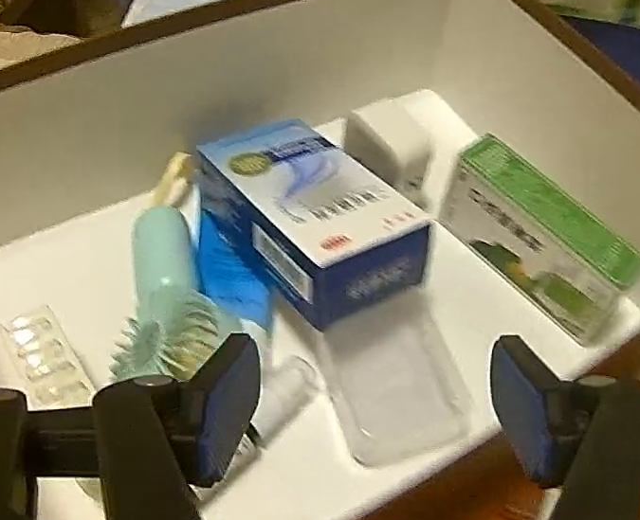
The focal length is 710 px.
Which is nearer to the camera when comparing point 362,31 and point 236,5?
point 236,5

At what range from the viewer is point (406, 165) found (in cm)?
37.1

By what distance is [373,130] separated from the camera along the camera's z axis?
1.220ft

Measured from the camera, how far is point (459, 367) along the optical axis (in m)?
0.358

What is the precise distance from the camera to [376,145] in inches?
14.71

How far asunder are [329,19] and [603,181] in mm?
179

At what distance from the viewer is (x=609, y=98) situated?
1.126ft

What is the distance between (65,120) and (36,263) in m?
0.087

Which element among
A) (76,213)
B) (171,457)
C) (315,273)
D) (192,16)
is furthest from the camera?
(76,213)

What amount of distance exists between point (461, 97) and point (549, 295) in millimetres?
159

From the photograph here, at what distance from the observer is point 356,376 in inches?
13.74

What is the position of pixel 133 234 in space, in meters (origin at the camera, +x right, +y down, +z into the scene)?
(-0.098, -0.012, 0.361)

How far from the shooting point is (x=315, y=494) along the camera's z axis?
1.029 feet

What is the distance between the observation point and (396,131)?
0.372 meters

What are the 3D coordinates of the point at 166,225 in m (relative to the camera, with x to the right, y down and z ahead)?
(-0.079, -0.017, 0.358)

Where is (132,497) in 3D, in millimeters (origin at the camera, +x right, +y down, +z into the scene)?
(-21, 27, 75)

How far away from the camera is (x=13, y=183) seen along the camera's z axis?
34.6 centimetres

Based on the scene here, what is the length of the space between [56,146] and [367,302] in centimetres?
17.6

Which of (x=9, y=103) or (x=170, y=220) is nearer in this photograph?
(x=9, y=103)

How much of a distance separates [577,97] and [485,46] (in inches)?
3.01

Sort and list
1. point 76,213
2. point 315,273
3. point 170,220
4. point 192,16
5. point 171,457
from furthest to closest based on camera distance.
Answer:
point 76,213 > point 170,220 > point 192,16 > point 315,273 > point 171,457

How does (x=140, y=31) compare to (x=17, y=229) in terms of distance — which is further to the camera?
(x=17, y=229)

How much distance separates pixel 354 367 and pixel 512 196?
0.390 feet
